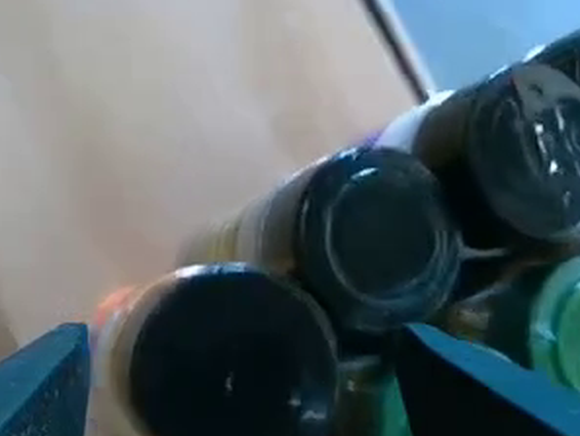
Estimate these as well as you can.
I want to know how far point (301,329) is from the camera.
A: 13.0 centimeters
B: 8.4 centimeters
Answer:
A
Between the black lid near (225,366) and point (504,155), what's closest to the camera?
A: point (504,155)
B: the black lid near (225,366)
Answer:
B
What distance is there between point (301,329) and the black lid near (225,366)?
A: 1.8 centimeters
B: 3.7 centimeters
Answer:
A
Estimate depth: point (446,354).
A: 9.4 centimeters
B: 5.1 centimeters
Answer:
A
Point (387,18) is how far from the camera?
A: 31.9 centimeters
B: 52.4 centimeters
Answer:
A
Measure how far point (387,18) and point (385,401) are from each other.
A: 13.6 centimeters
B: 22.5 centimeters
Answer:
B
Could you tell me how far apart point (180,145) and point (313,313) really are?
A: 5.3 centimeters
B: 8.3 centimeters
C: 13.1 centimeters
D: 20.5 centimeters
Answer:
C
